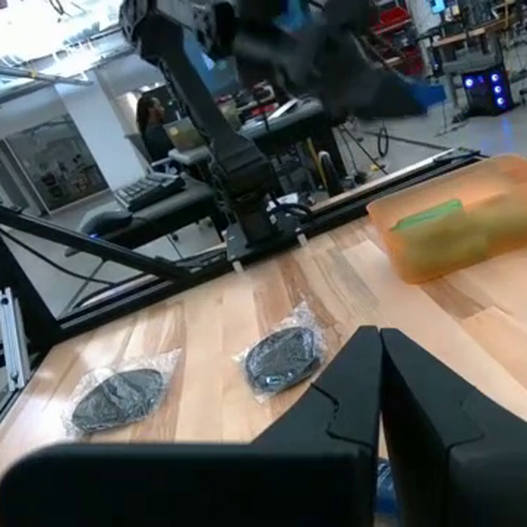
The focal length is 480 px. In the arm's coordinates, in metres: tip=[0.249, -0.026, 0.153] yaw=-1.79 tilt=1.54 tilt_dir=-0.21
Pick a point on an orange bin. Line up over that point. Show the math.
Orange bin: pixel (475, 212)
Spot straight below the gripper: below the image
Error right in the image ≈ 0.098 m
Error up in the image ≈ 0.364 m
Image right, in the arm's axes = (cos(yaw), sin(yaw)) = (cos(-1.79), sin(-1.79)) = (-0.217, -0.976)
Image up, in the arm's axes = (-sin(yaw), cos(yaw)) = (0.976, -0.217)
Move = error right × image right + error up × image up = 0.098 × (-0.217, -0.976) + 0.364 × (0.976, -0.217) = (0.334, -0.175) m
New position = tip + move = (0.249, -0.026) + (0.334, -0.175) = (0.583, -0.201) m
Length of the move = √(0.334² + (-0.175)²) = 0.377 m
Lined up before moving (within 0.02 m)? 0.377 ≥ 0.02, so no
